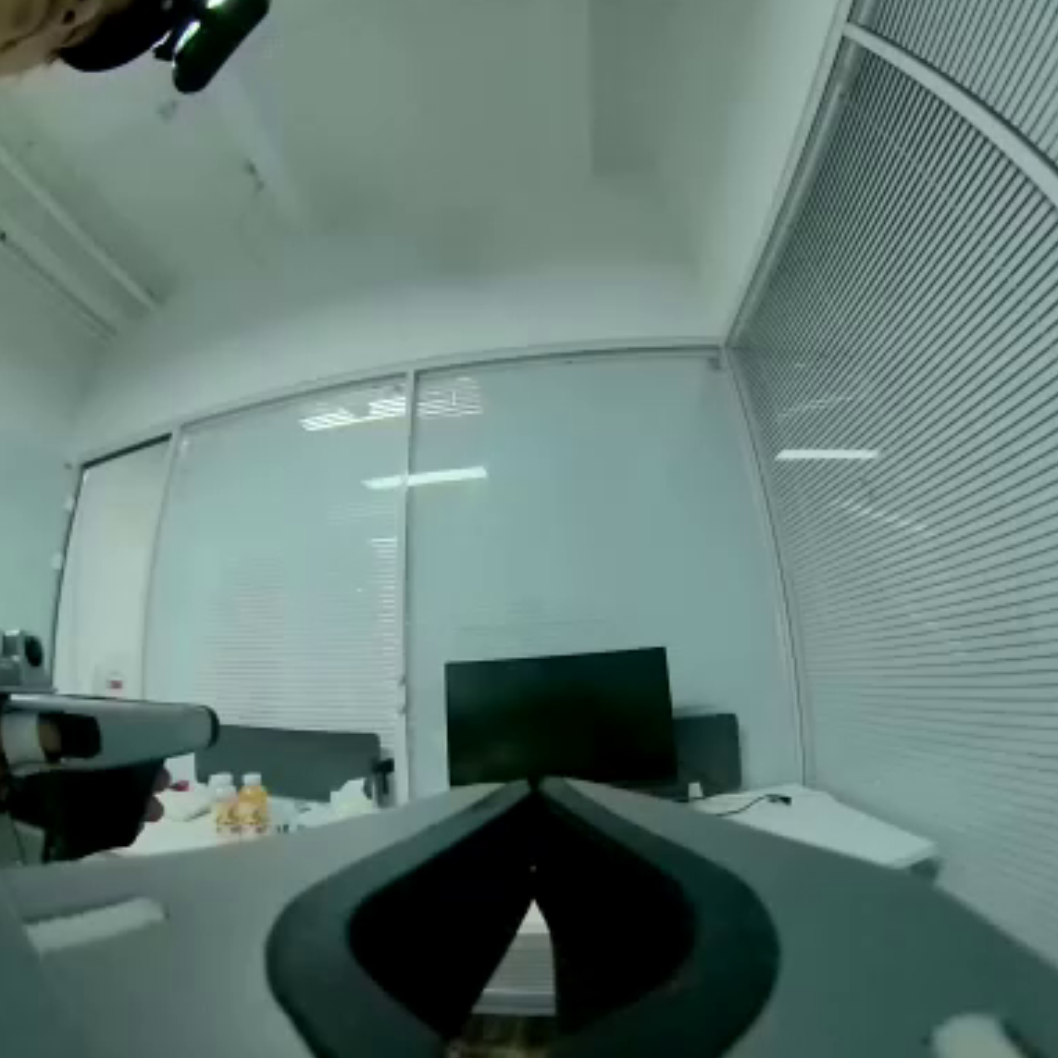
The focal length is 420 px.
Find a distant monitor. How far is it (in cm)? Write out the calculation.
Position in the image: (559, 717)
Edges: (449, 725), (671, 715)
Size in pixels = √((671 − 449)² + (725 − 715)²) = 222 px
Real size ≈ 65.1 cm
Distance = focal length × real size ÷ size in pixels = 420 × 65.1 ÷ 222 = 123.2 cm
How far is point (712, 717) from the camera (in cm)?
125.5
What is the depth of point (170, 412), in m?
1.73
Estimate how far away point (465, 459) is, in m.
1.55
